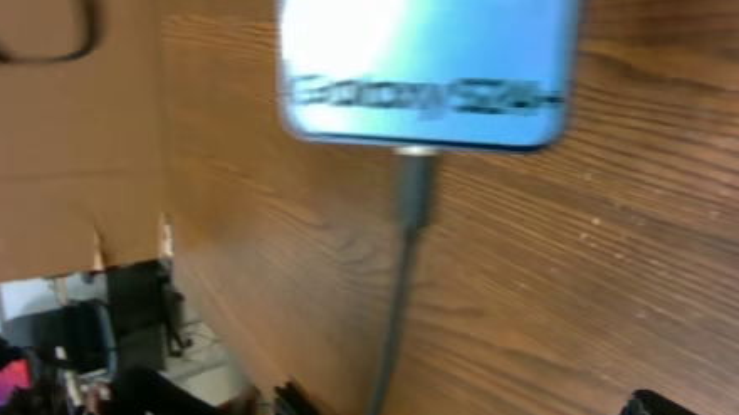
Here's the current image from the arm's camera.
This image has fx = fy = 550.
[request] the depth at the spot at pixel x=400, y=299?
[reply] Looks like 40.6cm.
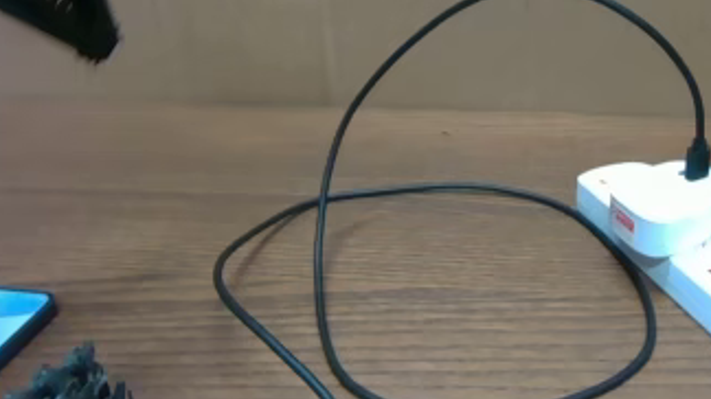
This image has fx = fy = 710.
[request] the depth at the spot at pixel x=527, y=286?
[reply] Looks like 40.9cm.
